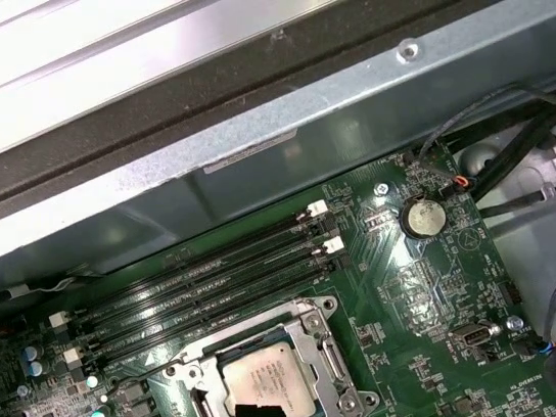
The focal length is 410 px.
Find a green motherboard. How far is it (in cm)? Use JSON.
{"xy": [384, 255], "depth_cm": 22.1}
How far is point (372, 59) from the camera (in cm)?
7.7
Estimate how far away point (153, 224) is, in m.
0.16
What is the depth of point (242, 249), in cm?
22.2
